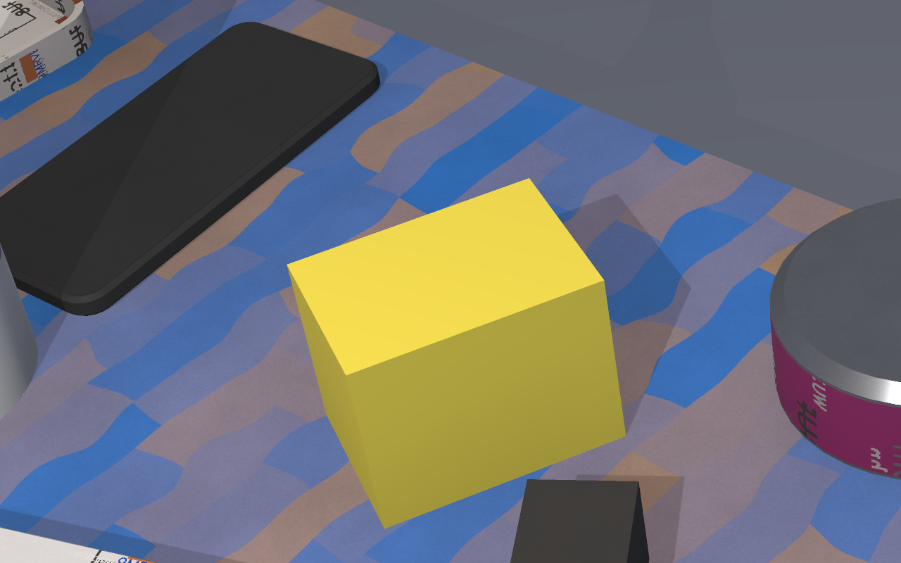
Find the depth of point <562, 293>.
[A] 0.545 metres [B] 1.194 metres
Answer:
[A] 0.545 metres
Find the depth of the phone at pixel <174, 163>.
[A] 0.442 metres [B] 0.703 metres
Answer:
[B] 0.703 metres
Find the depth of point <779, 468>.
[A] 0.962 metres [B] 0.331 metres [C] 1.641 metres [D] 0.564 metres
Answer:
[D] 0.564 metres
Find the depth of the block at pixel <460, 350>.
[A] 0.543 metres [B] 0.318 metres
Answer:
[A] 0.543 metres
